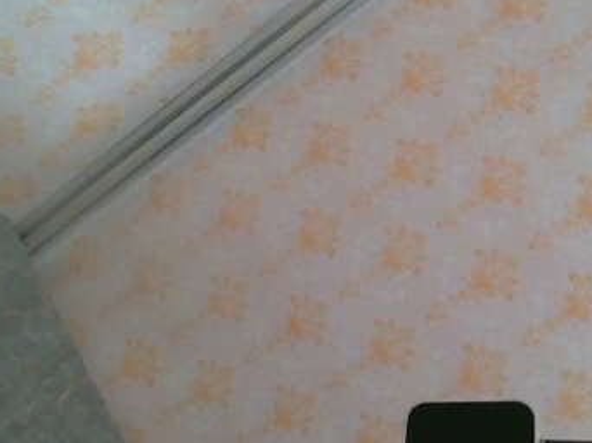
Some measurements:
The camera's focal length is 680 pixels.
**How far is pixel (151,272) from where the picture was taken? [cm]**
78.2 centimetres

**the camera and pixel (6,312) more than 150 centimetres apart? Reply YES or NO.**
NO

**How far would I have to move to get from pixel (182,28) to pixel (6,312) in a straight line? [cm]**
32.6 centimetres

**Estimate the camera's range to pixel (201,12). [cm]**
69.8 centimetres

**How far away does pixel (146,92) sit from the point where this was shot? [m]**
0.751 metres

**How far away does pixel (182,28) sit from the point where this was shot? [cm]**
70.3 centimetres

